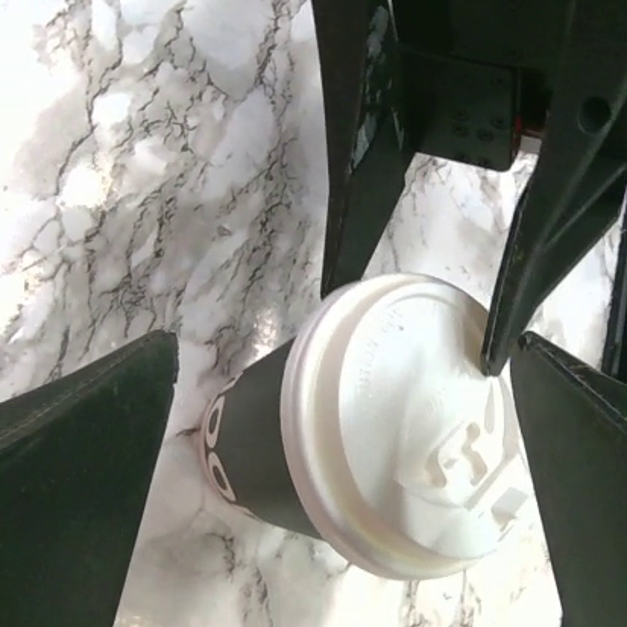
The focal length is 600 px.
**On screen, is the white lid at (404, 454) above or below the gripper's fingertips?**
below

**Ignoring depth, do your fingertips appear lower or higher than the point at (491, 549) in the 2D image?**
higher

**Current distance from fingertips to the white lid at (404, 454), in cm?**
3.2 centimetres

